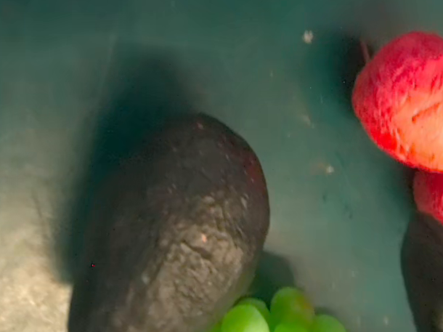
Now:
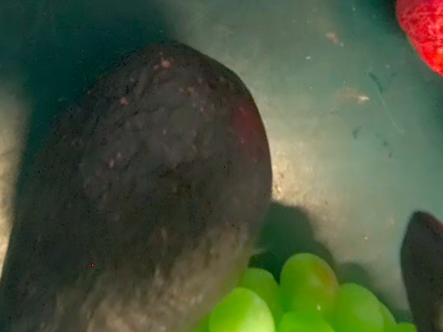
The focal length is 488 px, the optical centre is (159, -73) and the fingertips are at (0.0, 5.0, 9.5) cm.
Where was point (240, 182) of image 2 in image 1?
[251, 209]
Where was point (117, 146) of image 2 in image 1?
[172, 179]
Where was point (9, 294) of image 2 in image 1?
[87, 289]
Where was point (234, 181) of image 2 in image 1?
[248, 207]
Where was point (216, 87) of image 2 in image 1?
[234, 144]
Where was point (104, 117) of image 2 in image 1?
[161, 159]
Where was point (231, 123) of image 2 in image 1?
[245, 168]
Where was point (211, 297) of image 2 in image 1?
[228, 300]
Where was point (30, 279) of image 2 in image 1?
[106, 276]
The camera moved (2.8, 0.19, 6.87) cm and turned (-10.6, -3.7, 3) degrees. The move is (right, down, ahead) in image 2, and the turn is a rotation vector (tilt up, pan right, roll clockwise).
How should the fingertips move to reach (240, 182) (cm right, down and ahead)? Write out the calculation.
In image 1: (251, 209)
Lens distortion: small, but non-square pixels can throw off triangulation
Depth by eye: about 11.5 cm
Right of the camera: about 1.9 cm
Down from the camera: about 5.6 cm
From the fingertips = (right, down, depth) - fingertips = (1.9, 5.6, 11.5) - (0.0, 5.0, 9.5) = (1.9, 0.6, 2.0) cm
Between the fingers? no
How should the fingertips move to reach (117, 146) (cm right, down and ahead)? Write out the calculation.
In image 1: (172, 179)
Lens distortion: small
Corrected for the turn = (172, 179) rotated by (10.6, 3.7, -3) degrees = (212, 73)
Disparity in x = 212 - 117 = 95 px
Pixels from centre = 212 - 159 = 53 px
Depth = (focal length * move right - pixels from centre * move ahead) / disparity = (488 * 2.8 - 53 * 6.87) / 95 = (1366.4 - 364.11) / 95 = 1002.29 / 95 = 10.6 cm
Right of the camera: about -0.9 cm
Down from the camera: about 4.4 cm
From the fingertips = (right, down, depth) - fingertips = (-0.9, 4.4, 10.6) - (0.0, 5.0, 9.5) = (-0.9, -0.6, 1.1) cm
Between the fingers? maybe
